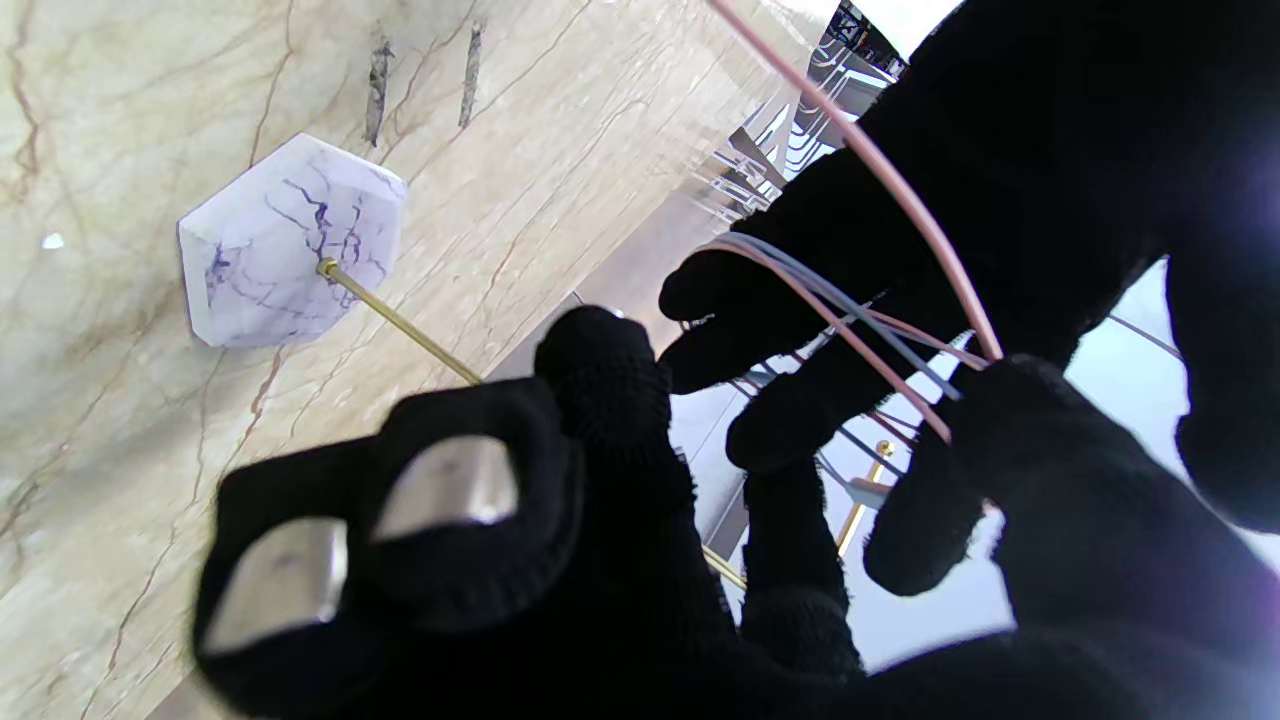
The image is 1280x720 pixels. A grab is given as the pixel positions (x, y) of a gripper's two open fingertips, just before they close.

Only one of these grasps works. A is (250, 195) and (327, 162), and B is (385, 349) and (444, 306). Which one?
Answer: B

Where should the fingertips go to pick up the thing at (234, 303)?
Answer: [[388, 357], [433, 306]]

